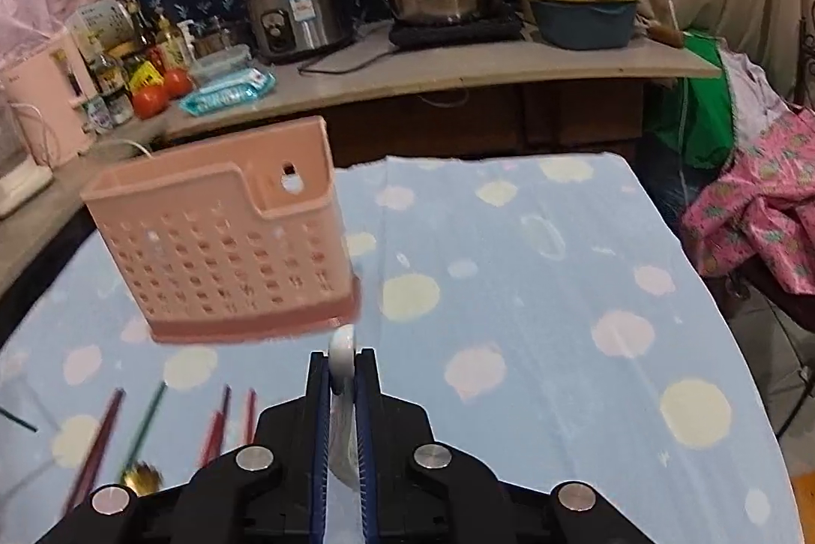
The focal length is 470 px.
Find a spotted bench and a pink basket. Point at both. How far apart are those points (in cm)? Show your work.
Spotted bench: at (551, 289), depth: about 33.7 cm
Pink basket: at (221, 244), depth: about 31.8 cm
Difference across the image: about 25.0 cm
Depth difference = 33.7 - 31.8 = 1.9 cm
Straight-line distance = sqrt(difference across the image^2 + depth difference^2) = sqrt(25.0^2 + 1.9^2) = 25.1 cm
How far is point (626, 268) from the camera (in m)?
0.333
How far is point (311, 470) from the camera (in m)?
0.071
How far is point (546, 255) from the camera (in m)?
0.371
